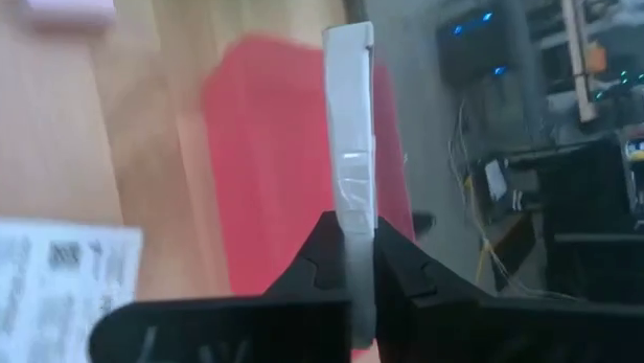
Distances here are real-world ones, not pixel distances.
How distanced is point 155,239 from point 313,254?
19.8 centimetres

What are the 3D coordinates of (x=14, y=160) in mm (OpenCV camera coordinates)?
(-172, -12, 186)

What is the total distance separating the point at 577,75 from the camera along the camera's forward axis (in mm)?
2581

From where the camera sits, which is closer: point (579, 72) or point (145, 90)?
point (145, 90)

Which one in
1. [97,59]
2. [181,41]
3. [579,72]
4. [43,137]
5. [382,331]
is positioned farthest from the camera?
[579,72]

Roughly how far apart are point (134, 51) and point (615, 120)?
3416 mm

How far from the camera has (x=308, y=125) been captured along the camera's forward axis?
355 mm

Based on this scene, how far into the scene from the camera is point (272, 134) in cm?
31.8

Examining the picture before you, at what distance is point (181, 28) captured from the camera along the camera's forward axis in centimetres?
26.5

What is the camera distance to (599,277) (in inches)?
133.97

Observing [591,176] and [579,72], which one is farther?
[591,176]

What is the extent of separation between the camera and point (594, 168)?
113.91 inches

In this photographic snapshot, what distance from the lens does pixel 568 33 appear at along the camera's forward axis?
2565 mm

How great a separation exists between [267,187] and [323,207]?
74 millimetres

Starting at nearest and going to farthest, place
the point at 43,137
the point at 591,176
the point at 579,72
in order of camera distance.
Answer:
the point at 43,137 < the point at 579,72 < the point at 591,176

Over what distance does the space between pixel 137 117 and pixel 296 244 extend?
173 millimetres

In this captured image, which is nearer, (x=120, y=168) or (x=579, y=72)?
(x=120, y=168)

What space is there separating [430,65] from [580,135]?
4.842 ft

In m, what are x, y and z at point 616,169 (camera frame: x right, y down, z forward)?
(2.434, -0.094, 2.780)

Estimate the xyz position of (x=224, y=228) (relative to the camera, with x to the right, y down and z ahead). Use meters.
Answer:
(-0.078, 0.037, 0.269)

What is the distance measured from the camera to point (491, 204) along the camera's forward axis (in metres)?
3.074

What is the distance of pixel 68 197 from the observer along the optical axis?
0.202 m

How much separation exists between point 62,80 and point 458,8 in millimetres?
3401
